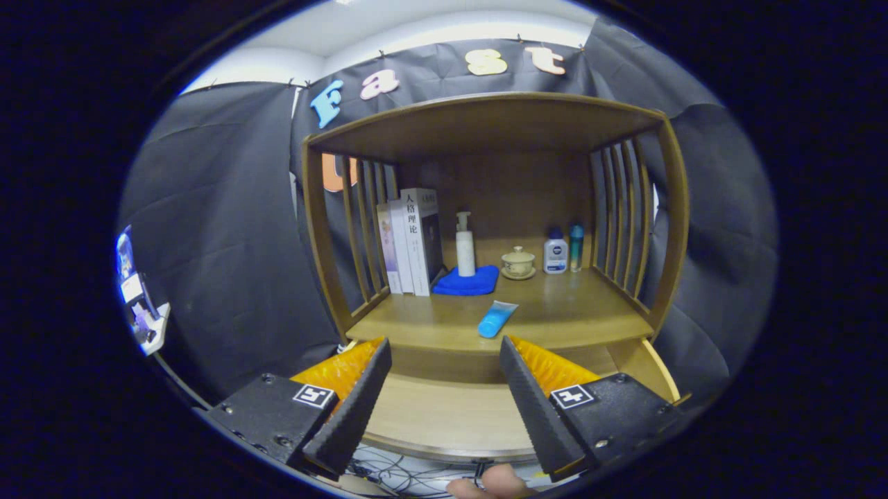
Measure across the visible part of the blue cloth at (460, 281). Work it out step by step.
Physical span ≈ 13.4 cm
Endpoints: (437, 283), (496, 279)
Apparent span = √((496 − 437)² + (283 − 279)²) = 59 px
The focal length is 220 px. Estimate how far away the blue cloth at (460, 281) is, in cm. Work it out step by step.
Depth = focal length × physical span ÷ apparent span = 220 × 13.4 ÷ 59 = 50.0 cm
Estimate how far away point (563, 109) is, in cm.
22.3
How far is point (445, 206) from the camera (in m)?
0.579
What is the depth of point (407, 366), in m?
0.390
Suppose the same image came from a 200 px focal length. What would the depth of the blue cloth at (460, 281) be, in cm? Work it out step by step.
Depth = focal length × physical span ÷ apparent span = 200 × 13.4 ÷ 59 = 45.4 cm
